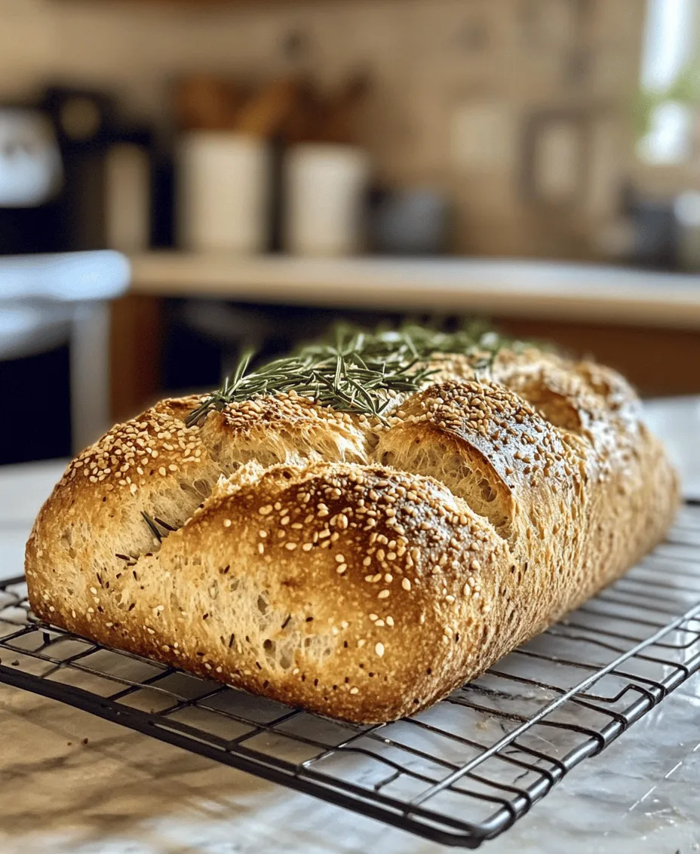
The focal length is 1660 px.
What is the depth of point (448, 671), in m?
0.539
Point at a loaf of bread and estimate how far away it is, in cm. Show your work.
Position in the image: (354, 529)
Opposite edges: (26, 575), (672, 477)
Size in pixels = √((672 − 26)² + (575 − 477)²) = 653 px
Real size ≈ 22.0 cm
Distance from the camera = focal length × real size ÷ size in pixels = 1660 × 22.0 ÷ 653 = 55.9 cm
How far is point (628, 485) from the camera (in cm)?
62.0
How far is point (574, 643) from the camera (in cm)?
58.7
